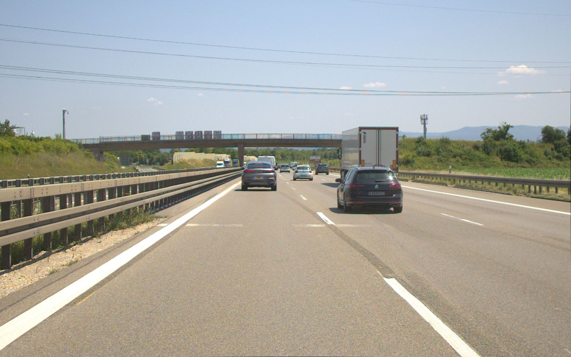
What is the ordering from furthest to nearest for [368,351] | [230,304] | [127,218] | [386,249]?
[127,218], [386,249], [230,304], [368,351]

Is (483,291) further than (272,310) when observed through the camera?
Yes

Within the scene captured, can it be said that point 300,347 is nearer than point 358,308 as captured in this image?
Yes

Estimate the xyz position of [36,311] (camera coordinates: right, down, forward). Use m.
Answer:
(-2.48, 1.37, 10.24)

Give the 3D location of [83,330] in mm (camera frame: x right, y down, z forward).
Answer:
(-1796, 1384, 9154)

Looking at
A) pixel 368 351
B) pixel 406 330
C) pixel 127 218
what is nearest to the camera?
pixel 368 351

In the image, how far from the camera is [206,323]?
9522 mm

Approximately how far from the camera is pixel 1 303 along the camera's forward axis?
427 inches

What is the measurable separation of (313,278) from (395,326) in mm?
3890

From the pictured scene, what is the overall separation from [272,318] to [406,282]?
3.46 m

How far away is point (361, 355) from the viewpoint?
26.6ft

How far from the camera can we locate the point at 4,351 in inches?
318

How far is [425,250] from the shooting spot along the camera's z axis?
57.3 ft

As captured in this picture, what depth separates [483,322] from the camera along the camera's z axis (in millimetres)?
9690

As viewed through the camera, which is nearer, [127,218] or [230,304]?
[230,304]

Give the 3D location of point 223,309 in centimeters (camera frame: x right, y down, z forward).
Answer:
(-62, 137, 1044)

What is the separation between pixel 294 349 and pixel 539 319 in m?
2.91

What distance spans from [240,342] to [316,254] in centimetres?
819

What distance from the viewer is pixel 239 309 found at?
10474mm

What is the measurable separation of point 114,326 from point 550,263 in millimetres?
8147

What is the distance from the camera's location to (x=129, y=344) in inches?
335

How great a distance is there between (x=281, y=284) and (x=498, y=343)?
444cm

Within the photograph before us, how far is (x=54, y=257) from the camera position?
1634 centimetres
